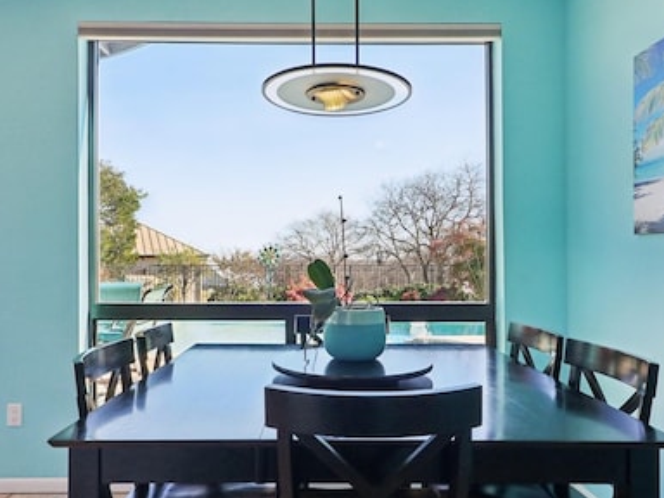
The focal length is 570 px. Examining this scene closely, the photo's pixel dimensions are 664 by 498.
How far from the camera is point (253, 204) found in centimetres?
315

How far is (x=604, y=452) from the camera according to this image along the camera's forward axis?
1.25 m

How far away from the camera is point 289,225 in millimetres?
3155

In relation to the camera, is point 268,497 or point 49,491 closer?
point 268,497

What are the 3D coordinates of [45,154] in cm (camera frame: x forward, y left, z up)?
(297, 148, 48)

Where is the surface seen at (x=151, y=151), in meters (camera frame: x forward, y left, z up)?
(3.19, 1.00, 0.54)

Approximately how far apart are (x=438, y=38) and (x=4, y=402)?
2932 mm

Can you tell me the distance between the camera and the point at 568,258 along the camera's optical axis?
2.96 metres

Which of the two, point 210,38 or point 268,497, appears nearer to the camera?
point 268,497

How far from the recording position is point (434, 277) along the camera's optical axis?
10.2 feet

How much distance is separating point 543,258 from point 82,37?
2.65 m

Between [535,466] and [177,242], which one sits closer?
[535,466]

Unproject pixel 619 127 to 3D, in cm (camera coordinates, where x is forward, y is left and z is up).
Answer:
(247, -123, 52)

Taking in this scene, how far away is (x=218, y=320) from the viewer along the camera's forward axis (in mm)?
3109

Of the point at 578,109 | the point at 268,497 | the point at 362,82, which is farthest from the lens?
the point at 578,109

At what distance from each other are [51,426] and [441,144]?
2.53 meters

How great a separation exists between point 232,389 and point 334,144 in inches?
71.3

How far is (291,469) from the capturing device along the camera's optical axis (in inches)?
44.4

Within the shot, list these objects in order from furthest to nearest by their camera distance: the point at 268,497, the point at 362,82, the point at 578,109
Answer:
the point at 578,109 > the point at 362,82 > the point at 268,497

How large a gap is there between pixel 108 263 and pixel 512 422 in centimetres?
247

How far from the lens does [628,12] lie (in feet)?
7.92

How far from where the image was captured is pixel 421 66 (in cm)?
316

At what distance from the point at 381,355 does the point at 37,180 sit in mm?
2056
